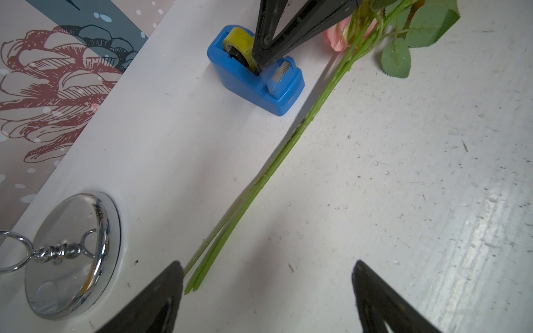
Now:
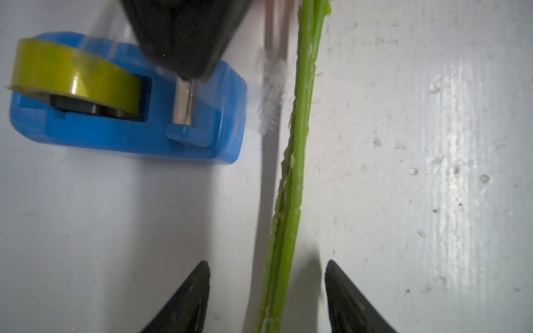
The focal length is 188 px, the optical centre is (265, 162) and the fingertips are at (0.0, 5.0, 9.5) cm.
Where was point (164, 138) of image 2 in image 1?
[263, 85]
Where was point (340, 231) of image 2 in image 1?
[312, 167]
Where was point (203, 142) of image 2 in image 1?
[276, 95]
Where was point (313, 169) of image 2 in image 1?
[314, 135]
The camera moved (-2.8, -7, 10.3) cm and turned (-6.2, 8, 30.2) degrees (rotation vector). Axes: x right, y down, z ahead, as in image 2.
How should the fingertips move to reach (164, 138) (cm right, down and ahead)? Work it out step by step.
Match in image 1: (263, 85)
Lens distortion: small, but non-square pixels can throw off triangulation
Depth ≈ 9.6 cm
Right of the camera = (x − centre x) × depth / focal length = (164 − 265) × 9.6 / 188 = -5.2 cm
Down from the camera = (y − centre y) × depth / focal length = (138 − 162) × 9.6 / 188 = -1.2 cm
From the fingertips = (right, down, depth) − fingertips = (-5.2, -1.2, 9.6) − (0.0, 5.0, 9.5) = (-5.2, -6.2, 0.1) cm
Would the fingertips close on that exact spot? no
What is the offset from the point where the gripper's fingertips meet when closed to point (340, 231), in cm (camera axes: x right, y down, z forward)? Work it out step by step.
Match in image 1: (312, 167)
Lens distortion: small
Without the rotation = (312, 167) rotated by (6.2, -8, -30.2) degrees = (277, 130)
Parallax in y = 130 − 231 = -101 px
Pixels from centre = 130 − 162 = -32 px
Depth = (focal length × move down − pixels from centre × move ahead) / parallax = (188 × (-7) − (-32) × 10.3) / (-101) = (-1316 − (-329.6)) / (-101) = -986.4 / (-101) = 9.8 cm
Right of the camera ≈ 3.9 cm
Down from the camera ≈ 3.4 cm
From the fingertips = (right, down, depth) − fingertips = (3.9, 3.4, 9.8) − (0.0, 5.0, 9.5) = (3.9, -1.6, 0.3) cm
Would the fingertips close on that exact spot? maybe
